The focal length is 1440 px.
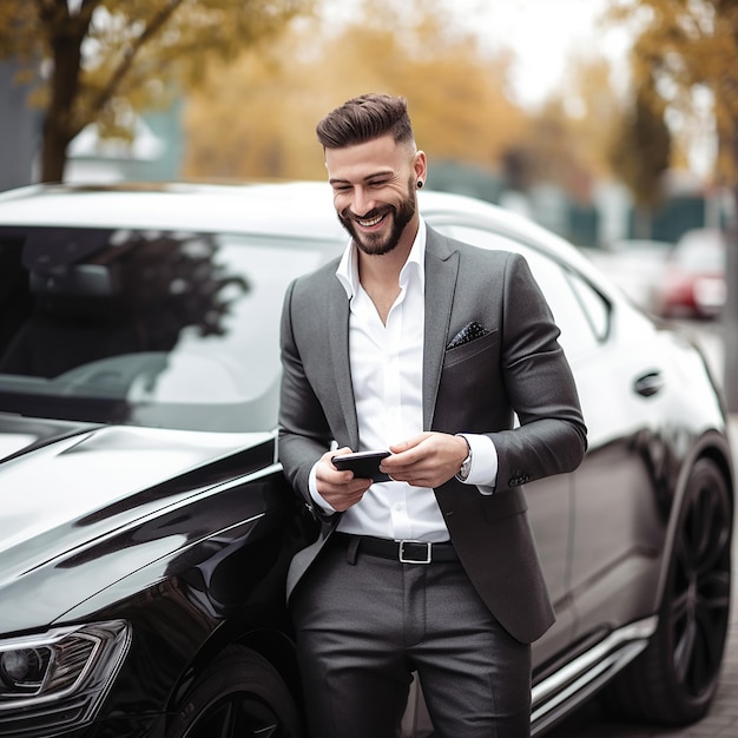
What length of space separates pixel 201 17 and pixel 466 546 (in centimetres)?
550

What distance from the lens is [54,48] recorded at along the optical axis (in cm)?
714

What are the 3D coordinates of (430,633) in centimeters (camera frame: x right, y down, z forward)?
(12, 52, 282)

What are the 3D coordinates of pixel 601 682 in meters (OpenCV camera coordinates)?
(0.68, 0.91, 4.19)

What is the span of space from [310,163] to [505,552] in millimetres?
33139

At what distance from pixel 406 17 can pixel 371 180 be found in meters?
28.9

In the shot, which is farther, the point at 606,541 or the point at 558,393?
the point at 606,541

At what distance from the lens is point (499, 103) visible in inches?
1468

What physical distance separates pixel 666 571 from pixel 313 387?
80.7 inches

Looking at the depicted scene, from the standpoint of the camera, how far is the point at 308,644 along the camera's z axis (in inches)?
113

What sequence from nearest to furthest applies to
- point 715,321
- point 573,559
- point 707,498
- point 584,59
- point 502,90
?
point 573,559, point 707,498, point 715,321, point 502,90, point 584,59

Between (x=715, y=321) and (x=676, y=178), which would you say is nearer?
(x=715, y=321)

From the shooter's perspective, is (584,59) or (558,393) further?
(584,59)

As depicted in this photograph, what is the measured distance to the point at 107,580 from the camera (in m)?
2.51

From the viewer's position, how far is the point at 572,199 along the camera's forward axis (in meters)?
61.8

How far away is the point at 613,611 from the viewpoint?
426 centimetres

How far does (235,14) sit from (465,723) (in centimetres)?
546

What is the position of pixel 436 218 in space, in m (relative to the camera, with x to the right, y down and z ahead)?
(0.18, -0.39, 3.79)

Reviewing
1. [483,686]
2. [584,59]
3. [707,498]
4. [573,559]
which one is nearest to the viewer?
[483,686]

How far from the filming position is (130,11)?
23.0 feet

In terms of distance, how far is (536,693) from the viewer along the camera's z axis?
12.2ft

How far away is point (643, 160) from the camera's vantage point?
48094 mm

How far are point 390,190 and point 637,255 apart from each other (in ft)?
102
